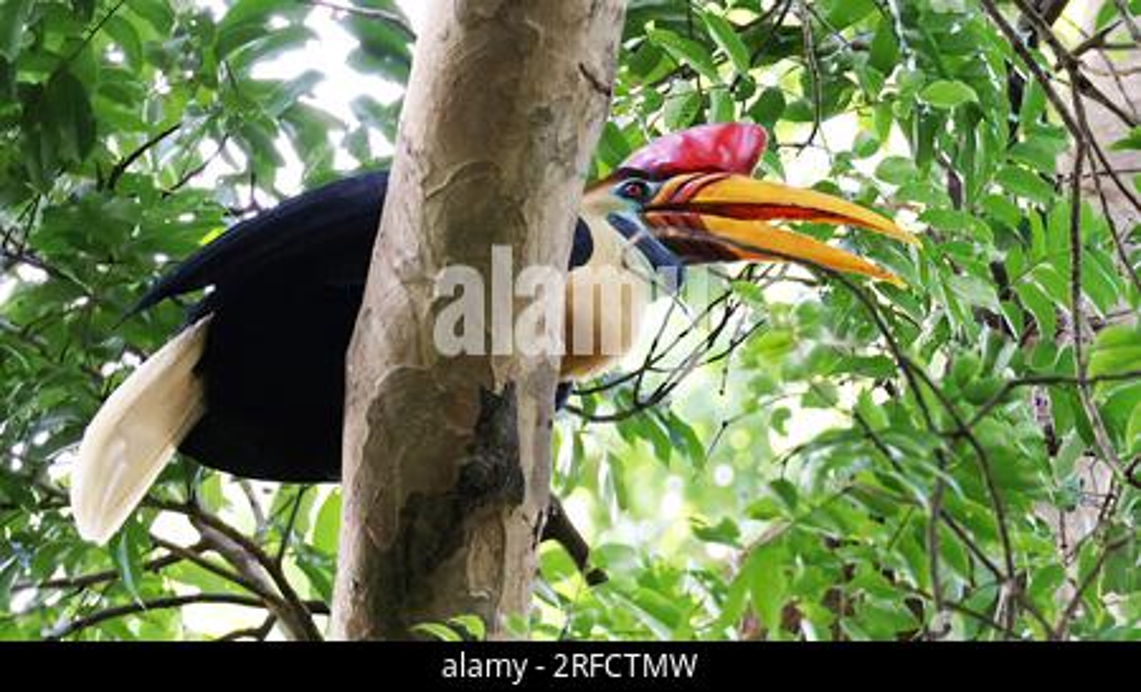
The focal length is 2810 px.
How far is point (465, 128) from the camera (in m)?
2.211
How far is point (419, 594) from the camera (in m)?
2.195
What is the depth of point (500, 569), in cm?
219.4
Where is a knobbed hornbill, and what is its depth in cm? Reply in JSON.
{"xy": [315, 300], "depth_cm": 260.8}
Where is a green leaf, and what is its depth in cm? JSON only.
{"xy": [69, 115], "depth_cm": 261.5}
